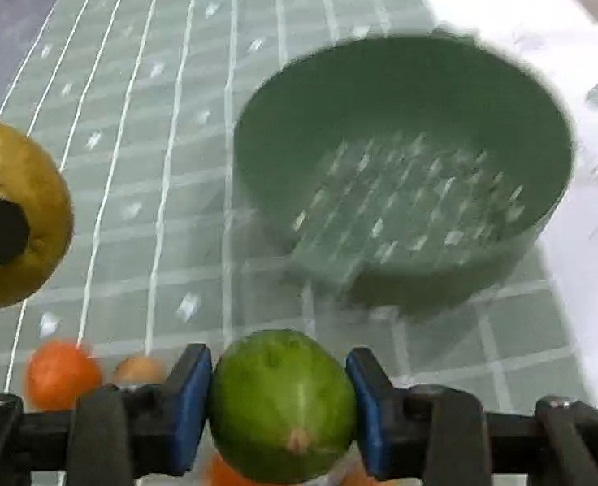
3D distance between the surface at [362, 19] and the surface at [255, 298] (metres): 0.321
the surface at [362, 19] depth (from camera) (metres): 0.555
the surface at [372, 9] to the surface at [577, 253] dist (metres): 0.334
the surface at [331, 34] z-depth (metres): 0.547
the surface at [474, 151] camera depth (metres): 0.408
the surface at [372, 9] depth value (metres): 0.567
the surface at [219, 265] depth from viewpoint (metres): 0.390
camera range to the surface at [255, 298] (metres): 0.369
